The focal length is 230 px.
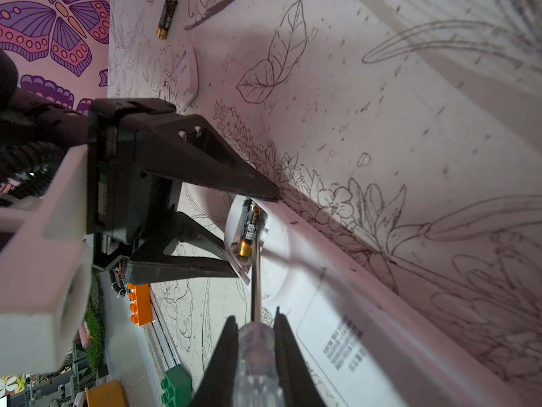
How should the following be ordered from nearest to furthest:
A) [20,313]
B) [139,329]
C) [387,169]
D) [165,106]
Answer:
[20,313]
[387,169]
[165,106]
[139,329]

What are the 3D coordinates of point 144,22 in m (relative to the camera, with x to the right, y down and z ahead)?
(-0.178, -0.238, 0.304)

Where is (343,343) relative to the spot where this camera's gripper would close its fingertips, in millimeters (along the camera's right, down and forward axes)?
(39, 8, 7)

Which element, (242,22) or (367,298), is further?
(242,22)

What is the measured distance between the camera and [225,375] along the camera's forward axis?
6.4 centimetres

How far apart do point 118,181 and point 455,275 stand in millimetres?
156

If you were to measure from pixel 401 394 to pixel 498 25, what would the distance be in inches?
4.72

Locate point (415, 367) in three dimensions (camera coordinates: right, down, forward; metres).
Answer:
(0.048, 0.051, 0.082)

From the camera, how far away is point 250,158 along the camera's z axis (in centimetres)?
16.6

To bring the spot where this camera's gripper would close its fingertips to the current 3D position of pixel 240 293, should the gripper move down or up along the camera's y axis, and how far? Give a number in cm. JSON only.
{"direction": "down", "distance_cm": 1.9}

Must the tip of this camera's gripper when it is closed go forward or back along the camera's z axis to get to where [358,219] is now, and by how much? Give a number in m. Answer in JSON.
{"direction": "forward", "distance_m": 0.019}

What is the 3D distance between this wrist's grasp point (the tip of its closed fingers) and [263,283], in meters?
0.041

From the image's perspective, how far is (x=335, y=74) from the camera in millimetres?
117

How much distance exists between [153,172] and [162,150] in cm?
1.2

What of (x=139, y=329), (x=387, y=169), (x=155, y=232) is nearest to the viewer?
(x=387, y=169)

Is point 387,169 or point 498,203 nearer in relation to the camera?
point 498,203

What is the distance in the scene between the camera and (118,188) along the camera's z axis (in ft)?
0.388

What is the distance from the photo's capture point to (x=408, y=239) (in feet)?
0.328

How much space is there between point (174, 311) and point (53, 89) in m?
0.572

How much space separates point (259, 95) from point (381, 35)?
0.255ft

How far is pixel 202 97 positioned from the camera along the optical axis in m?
0.209

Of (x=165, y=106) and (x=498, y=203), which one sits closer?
(x=498, y=203)

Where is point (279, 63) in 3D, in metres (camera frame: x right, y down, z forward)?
(0.005, -0.082, 0.141)

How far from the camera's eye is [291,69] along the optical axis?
0.444 ft

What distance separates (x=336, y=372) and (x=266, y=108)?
0.141m

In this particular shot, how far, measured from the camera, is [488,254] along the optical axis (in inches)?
3.31

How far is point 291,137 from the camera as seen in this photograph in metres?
0.139
